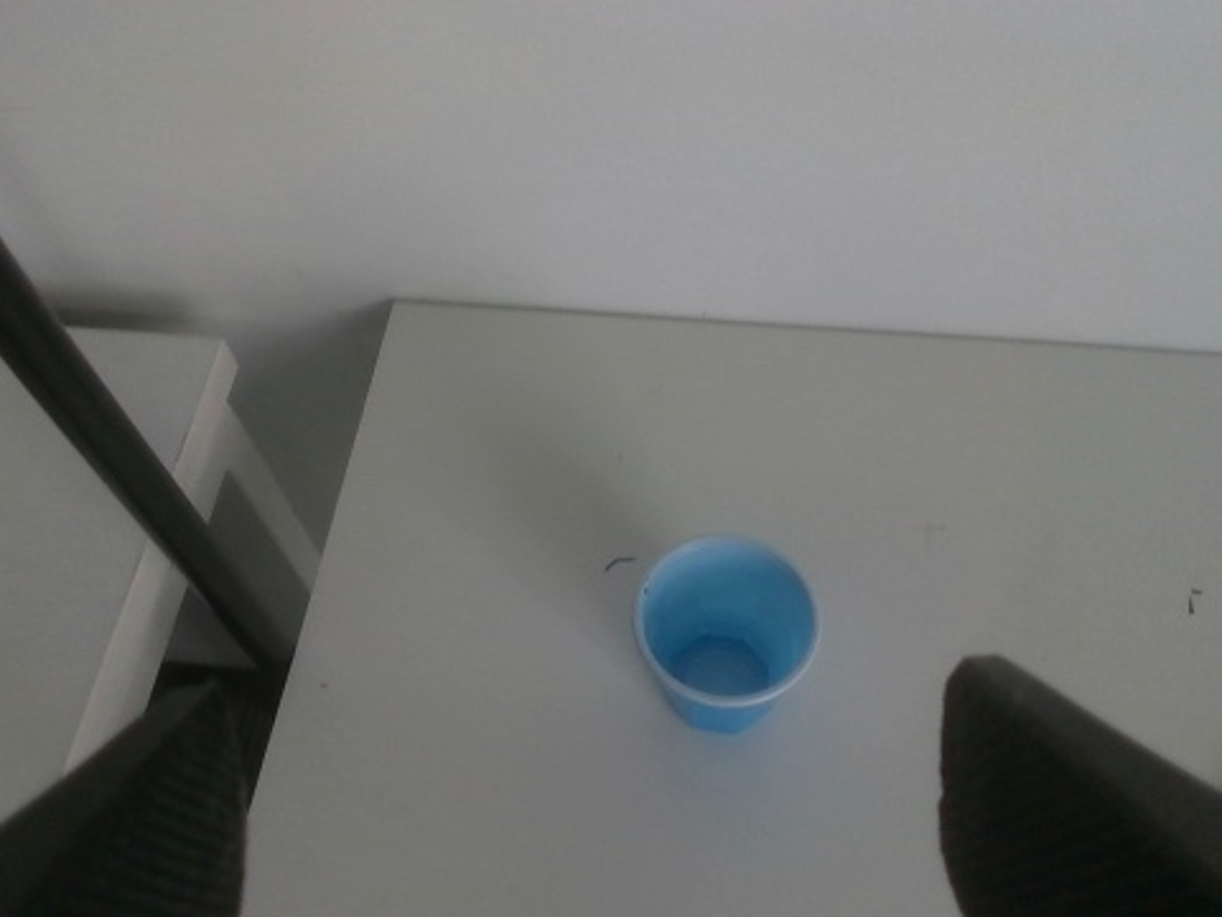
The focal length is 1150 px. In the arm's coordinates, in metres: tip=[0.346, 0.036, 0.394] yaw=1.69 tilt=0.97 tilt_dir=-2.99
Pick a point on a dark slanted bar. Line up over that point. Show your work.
Dark slanted bar: pixel (6, 332)
Where the gripper would land: below the image
Offset right in the image ≈ -0.164 m
Offset up in the image ≈ 0.171 m
Image right, in the arm's axes = (cos(yaw), sin(yaw)) = (cos(1.69), sin(1.69)) = (-0.119, 0.993)
Image up, in the arm's axes = (-sin(yaw), cos(yaw)) = (-0.993, -0.119)
Move = offset right * image right + offset up * image up = -0.164 * (-0.119, 0.993) + 0.171 * (-0.993, -0.119) = (-0.150, -0.183) m
Goal = tip + move = (0.346, 0.036) + (-0.150, -0.183) = (0.196, -0.147) m
Distance to move = sqrt((-0.150)^2 + (-0.183)^2) = 0.237 m
Lined up already (within 0.02 m)? 0.237 >= 0.02, so no
